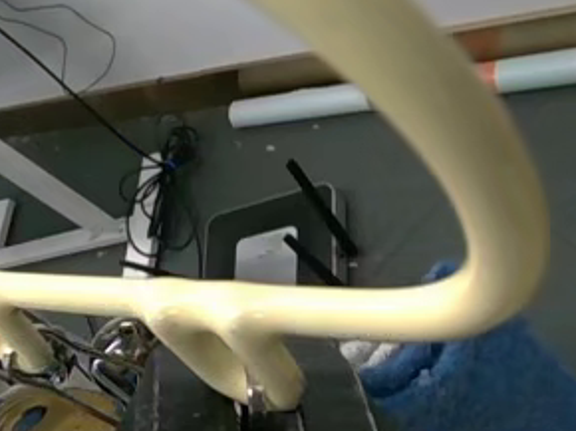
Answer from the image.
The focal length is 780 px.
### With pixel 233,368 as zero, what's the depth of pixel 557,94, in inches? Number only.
44.9

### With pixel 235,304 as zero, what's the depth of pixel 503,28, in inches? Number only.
43.8

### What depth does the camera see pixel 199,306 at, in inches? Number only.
2.8

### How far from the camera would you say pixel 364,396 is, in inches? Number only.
3.0

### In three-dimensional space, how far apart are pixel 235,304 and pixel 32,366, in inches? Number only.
1.3

